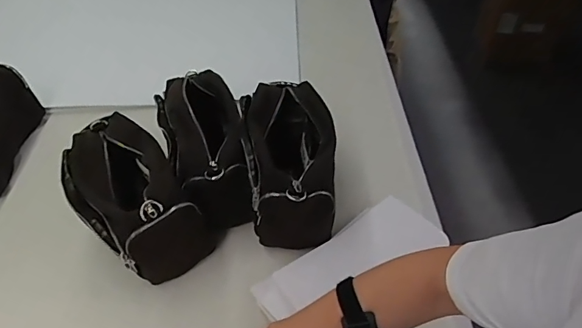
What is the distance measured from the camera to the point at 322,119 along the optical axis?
2.127 ft

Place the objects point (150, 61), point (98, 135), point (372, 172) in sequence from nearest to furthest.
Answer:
point (98, 135)
point (372, 172)
point (150, 61)

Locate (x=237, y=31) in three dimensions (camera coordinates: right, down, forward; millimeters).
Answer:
(-193, -479, 1573)

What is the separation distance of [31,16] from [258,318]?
1.330 metres

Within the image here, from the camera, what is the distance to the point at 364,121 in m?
1.019

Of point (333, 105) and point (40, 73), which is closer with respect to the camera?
point (333, 105)

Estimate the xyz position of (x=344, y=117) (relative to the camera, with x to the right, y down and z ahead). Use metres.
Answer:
(0.125, -0.108, 1.017)

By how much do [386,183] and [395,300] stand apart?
605 mm

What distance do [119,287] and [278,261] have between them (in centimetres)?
23.3

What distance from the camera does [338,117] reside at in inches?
40.01

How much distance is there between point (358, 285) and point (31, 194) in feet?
1.804

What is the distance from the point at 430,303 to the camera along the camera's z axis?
425 mm

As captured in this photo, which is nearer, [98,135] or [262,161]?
[262,161]

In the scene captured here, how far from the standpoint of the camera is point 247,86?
173.0cm

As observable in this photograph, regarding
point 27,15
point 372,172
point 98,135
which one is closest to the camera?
point 98,135

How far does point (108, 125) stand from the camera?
681mm

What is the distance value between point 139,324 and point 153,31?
1.176 meters

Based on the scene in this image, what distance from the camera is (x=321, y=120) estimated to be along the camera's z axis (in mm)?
650

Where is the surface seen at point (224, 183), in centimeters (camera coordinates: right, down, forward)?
(-9.1, 2.7, 60.1)

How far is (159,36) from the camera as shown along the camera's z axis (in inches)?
60.43

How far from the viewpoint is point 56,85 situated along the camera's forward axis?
60.16 inches

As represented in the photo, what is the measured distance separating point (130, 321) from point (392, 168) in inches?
25.76
